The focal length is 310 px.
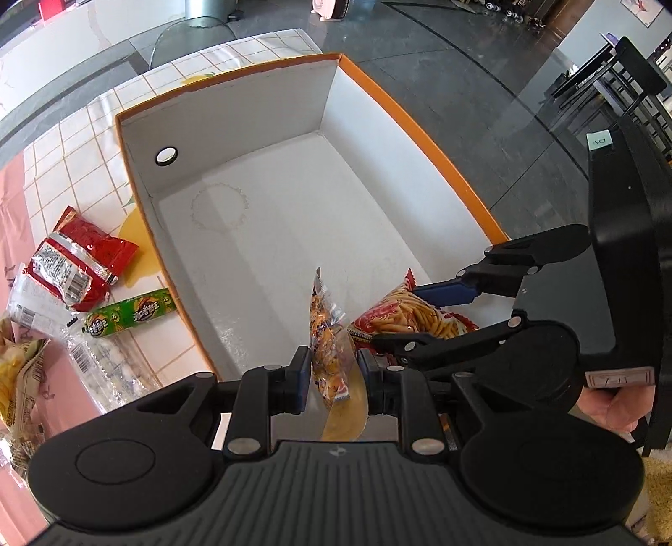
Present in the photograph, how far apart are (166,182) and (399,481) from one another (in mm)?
311

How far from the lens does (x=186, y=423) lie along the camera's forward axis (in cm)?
6.4

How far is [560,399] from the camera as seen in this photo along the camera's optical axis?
86 mm

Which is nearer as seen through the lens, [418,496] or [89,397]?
[418,496]

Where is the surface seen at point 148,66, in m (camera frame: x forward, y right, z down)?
(0.866, -0.763, -0.864)

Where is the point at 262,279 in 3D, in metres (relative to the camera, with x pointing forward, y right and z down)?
(0.271, -0.065, -0.001)

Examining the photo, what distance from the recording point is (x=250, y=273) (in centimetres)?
26.9

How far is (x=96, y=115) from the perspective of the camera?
0.282 m

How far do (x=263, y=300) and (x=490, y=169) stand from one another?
1.154 metres

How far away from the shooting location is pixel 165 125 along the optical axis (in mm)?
205

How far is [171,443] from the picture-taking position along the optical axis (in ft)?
0.181

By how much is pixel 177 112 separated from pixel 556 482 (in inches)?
11.58

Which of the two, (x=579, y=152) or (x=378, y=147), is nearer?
(x=378, y=147)

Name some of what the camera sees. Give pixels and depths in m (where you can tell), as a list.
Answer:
- table [84, 139]
- red packet [80, 261]: 0.203 m
- clear yellow bag [330, 336]

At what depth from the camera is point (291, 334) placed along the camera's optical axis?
0.858ft

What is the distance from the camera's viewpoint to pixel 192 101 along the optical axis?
0.664ft

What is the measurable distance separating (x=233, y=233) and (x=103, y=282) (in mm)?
130

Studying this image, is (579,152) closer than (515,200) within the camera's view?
No
